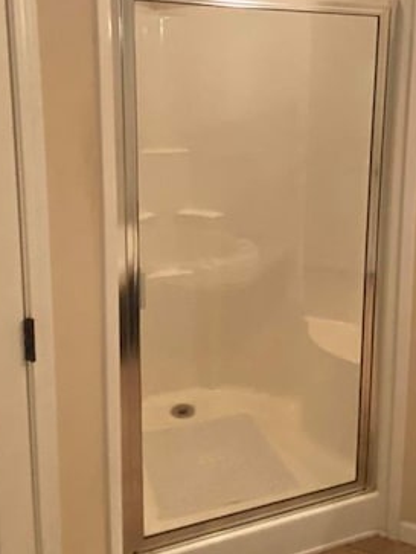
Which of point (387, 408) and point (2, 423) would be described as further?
point (387, 408)

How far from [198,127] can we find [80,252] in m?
0.95

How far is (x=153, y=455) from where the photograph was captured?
7.14 feet

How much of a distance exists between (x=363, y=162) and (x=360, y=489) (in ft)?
3.80

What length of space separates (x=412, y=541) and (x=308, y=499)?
0.38 m

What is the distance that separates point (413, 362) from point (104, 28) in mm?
1434

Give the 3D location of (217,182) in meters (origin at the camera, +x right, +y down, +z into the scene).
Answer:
(0.04, -0.40, 2.15)

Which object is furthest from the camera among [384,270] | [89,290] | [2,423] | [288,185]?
[288,185]

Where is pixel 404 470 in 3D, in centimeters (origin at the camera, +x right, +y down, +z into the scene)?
(67, 64, 198)

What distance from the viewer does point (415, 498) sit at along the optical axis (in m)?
1.99

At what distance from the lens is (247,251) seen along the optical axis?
2.31 meters

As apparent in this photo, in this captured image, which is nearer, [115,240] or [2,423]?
[2,423]

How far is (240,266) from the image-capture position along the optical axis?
233cm

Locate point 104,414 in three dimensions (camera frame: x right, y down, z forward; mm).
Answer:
(-278, 351, 1493)

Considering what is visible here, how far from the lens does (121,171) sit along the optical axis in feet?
4.85

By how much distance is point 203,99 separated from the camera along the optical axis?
6.59 feet

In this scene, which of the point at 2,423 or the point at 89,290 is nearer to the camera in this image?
the point at 2,423

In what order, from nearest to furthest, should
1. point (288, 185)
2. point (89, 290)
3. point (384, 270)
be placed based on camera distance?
point (89, 290)
point (384, 270)
point (288, 185)

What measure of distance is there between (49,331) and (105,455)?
0.48 m

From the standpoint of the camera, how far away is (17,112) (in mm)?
1032

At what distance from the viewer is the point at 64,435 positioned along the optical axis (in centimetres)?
137

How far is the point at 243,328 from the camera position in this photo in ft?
7.96

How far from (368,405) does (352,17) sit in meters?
1.34
